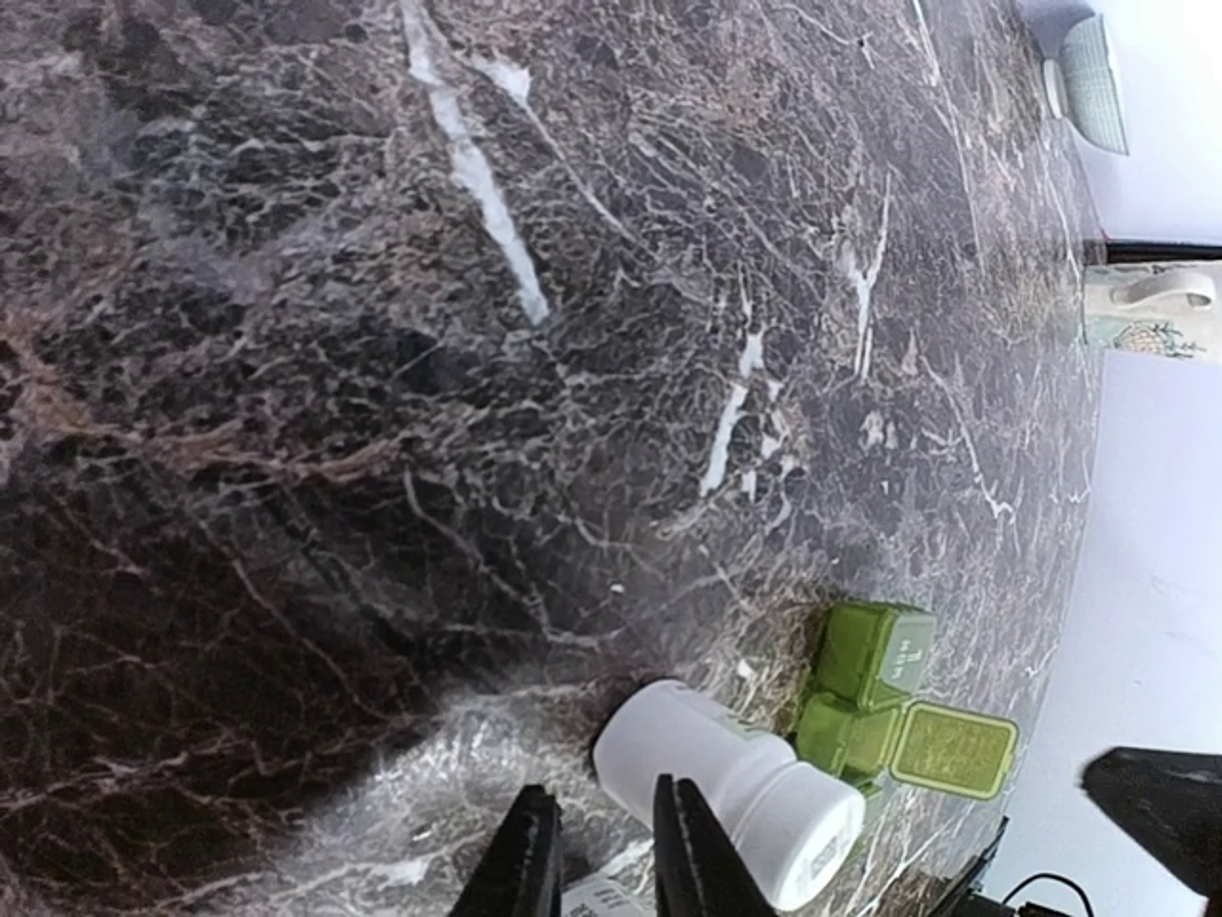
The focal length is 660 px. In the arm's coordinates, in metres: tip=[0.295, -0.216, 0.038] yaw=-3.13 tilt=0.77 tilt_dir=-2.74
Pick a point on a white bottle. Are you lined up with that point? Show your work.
White bottle: pixel (791, 820)
Spot straight below the gripper: (512, 741)
Gap right in the image ≈ 0.022 m
Gap up in the image ≈ -0.005 m
Image right, in the arm's axes = (cos(yaw), sin(yaw)) = (cos(-3.13), sin(-3.13)) = (-1.000, -0.012)
Image up, in the arm's axes = (-sin(yaw), cos(yaw)) = (0.012, -1.000)
Move = gap right × image right + gap up × image up = 0.022 × (-1.000, -0.012) + (-0.005) × (0.012, -1.000) = (-0.022, 0.005) m
New position = tip + move = (0.295, -0.216) + (-0.022, 0.005) = (0.273, -0.211) m
Length of the move = √((-0.022)² + 0.005²) = 0.023 m
Lined up (within 0.02 m)? 0.023 ≥ 0.02, so no
